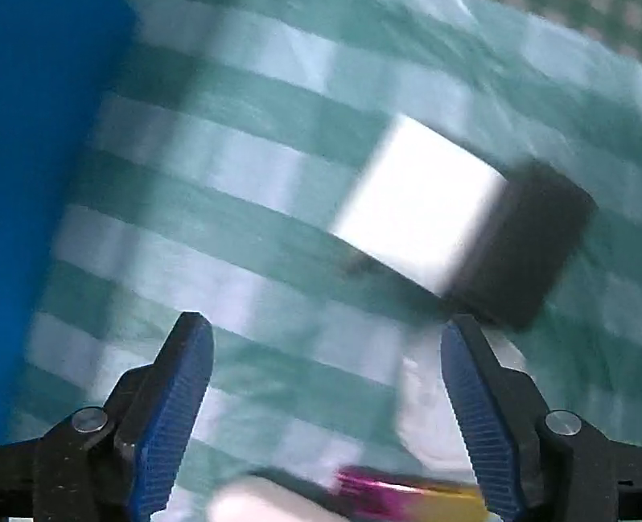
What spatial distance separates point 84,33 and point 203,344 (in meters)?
0.161

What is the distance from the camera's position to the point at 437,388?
20.5 centimetres

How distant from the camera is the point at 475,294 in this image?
0.185 m

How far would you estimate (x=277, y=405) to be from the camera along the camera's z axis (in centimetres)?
22.8

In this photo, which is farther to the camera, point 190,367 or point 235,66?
point 235,66

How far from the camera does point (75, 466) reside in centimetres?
6.7

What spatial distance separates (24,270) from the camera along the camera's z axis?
0.213m

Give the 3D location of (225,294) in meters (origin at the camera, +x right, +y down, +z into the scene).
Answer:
(-0.044, 0.016, 0.228)

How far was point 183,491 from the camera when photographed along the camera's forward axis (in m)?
0.231

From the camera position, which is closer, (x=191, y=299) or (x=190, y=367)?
(x=190, y=367)

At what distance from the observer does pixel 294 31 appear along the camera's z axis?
22.5cm

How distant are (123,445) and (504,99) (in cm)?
22.1

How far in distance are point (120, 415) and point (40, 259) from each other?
180mm

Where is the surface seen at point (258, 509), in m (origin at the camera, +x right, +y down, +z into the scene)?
(-0.028, 0.113, 0.203)

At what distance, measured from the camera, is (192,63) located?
22.7 centimetres

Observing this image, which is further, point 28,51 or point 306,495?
point 306,495

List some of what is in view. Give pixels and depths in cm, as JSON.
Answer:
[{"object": "box", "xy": [2, 180], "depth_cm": 17.1}]

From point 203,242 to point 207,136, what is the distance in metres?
0.051
